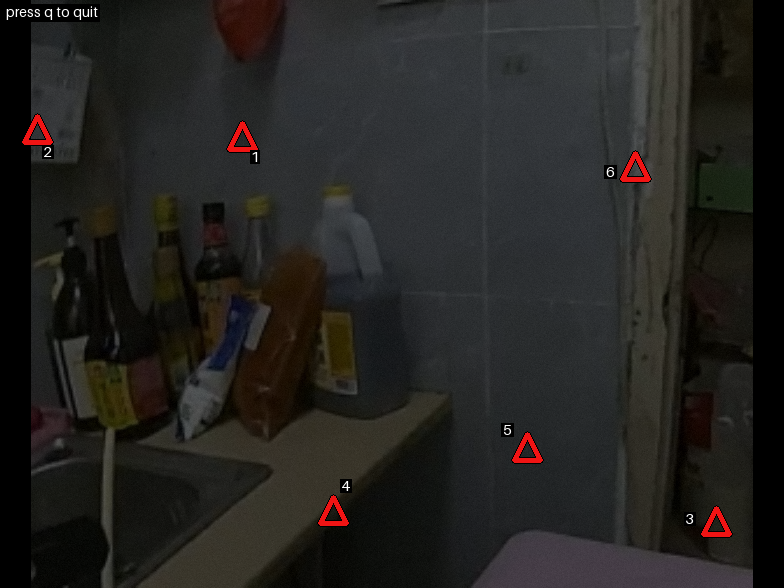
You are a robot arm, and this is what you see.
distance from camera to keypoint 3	1500 millimeters.
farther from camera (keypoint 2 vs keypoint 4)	Keypoint 2.
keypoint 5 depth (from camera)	762 millimeters.
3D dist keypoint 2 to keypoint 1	276 millimeters.
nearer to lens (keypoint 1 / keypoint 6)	Keypoint 6.
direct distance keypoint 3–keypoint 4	1333 millimeters.
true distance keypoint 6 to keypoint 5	343 millimeters.
